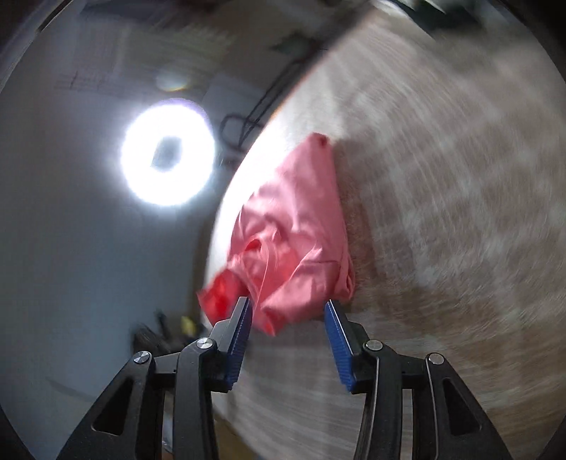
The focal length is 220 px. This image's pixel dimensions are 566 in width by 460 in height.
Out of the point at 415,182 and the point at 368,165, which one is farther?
the point at 368,165

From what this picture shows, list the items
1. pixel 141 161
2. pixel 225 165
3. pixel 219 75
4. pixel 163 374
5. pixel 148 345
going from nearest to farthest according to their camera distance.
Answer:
pixel 163 374
pixel 148 345
pixel 141 161
pixel 225 165
pixel 219 75

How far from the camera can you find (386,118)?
5.46 inches

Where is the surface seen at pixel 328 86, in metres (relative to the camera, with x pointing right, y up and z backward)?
(0.062, 0.221, -0.237)

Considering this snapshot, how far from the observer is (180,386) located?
0.170 feet

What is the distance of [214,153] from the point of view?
2.097 feet

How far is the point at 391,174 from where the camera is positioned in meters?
0.126

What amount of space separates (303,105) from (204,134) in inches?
17.02

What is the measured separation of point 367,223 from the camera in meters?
0.135

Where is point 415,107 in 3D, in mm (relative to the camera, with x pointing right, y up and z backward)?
(99, 104, -115)

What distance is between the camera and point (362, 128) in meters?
0.159

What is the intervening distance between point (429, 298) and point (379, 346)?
0.040 m

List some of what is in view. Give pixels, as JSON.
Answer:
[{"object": "ring light", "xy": [168, 152]}, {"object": "garment", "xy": [297, 234]}]

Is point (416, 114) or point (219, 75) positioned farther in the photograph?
point (219, 75)

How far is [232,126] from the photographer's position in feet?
4.063

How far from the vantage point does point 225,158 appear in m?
0.689

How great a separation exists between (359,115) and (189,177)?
0.613m

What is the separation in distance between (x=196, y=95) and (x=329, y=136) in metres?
1.078
